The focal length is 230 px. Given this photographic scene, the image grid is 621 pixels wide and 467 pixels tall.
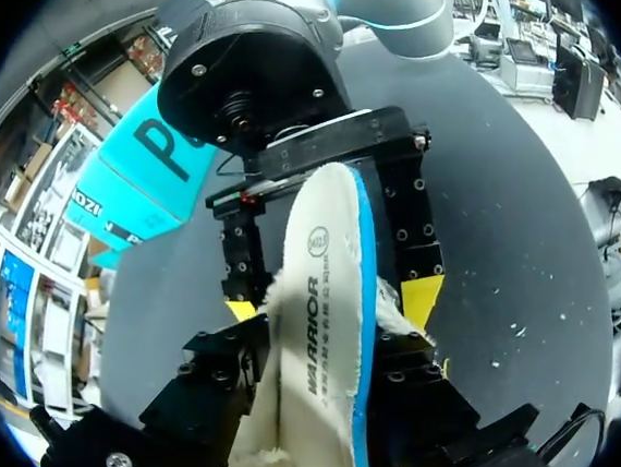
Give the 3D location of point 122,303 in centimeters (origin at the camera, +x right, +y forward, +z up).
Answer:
(-28.6, 25.2, -10.7)

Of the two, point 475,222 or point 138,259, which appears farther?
point 138,259

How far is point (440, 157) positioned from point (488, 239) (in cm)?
8.1

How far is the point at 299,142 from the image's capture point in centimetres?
10.2

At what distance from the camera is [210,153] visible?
321 mm

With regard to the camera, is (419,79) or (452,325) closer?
(452,325)

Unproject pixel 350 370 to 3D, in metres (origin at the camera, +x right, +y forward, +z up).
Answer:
(0.013, 0.065, -0.045)

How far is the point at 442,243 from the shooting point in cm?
13.3

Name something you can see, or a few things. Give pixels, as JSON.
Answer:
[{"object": "insole", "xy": [324, 241]}]

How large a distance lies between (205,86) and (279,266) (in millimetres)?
135

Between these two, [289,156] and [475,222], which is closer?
[289,156]

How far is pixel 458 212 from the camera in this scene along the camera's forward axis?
0.138 metres

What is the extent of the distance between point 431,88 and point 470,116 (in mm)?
70

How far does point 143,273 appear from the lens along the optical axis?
0.257m

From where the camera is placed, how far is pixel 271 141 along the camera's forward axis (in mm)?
111

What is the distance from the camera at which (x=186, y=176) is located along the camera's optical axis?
277 mm

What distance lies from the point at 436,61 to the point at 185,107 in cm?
36.7

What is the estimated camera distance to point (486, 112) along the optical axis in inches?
6.50
